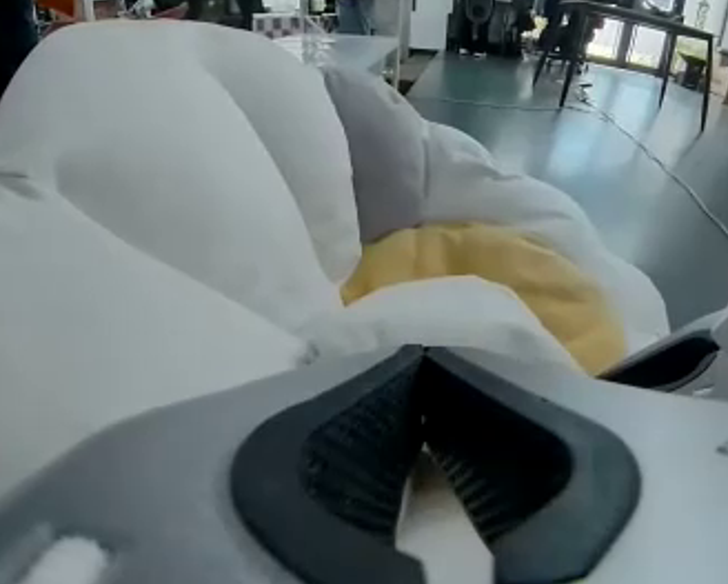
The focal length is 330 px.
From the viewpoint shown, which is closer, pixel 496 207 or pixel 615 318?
pixel 615 318

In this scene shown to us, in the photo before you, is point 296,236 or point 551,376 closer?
point 551,376

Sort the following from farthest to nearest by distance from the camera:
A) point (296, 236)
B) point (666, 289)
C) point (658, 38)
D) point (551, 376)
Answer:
point (658, 38)
point (666, 289)
point (296, 236)
point (551, 376)

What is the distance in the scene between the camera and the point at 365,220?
0.52 metres

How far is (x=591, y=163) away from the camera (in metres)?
1.17

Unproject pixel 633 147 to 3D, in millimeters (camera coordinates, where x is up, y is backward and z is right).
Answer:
(671, -1282, 1402)

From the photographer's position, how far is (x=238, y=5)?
114.9cm

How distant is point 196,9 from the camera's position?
106.3 centimetres

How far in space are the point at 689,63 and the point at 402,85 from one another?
4.51 meters

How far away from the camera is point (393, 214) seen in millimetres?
541

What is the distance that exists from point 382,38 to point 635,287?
5.559 feet

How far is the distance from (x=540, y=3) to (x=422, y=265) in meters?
4.72

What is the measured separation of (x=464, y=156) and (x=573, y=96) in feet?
7.40

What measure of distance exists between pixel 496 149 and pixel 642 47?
4.47 m

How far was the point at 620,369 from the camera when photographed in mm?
163

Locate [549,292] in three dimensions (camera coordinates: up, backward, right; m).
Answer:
(-0.010, -0.415, 0.246)

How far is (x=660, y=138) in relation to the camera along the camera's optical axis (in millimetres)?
1380

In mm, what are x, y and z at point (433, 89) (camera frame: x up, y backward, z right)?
(1393, -1997, 468)

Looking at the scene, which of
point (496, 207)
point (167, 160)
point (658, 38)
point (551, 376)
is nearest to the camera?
point (551, 376)

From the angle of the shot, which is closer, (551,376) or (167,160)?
(551,376)

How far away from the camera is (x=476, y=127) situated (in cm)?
146.7

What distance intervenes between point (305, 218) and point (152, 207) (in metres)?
0.22

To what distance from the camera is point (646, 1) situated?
114.8cm
